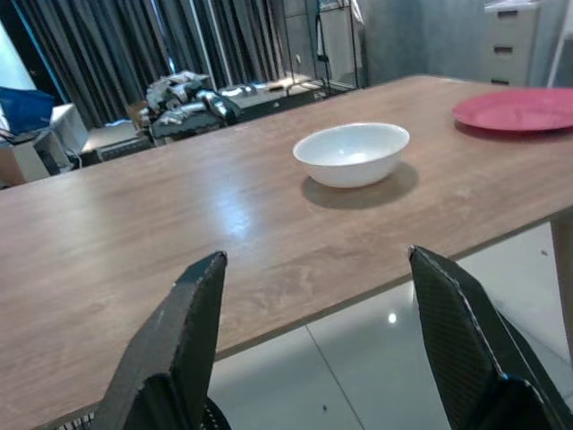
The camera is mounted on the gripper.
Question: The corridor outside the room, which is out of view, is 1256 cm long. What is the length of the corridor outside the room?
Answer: 1256 cm.

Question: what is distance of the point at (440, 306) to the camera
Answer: about 89 mm

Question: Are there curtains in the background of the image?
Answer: Yes, dark curtains hang in the background.

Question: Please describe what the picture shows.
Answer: The picture shows a white bowl and a pink plate on a wooden-looking table, with two dark gripper fingers in the foreground and dark curtains and assorted equipment in the background.

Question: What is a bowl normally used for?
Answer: A bowl is normally used for holding or serving food.

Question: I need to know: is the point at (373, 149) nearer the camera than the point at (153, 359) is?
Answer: nope

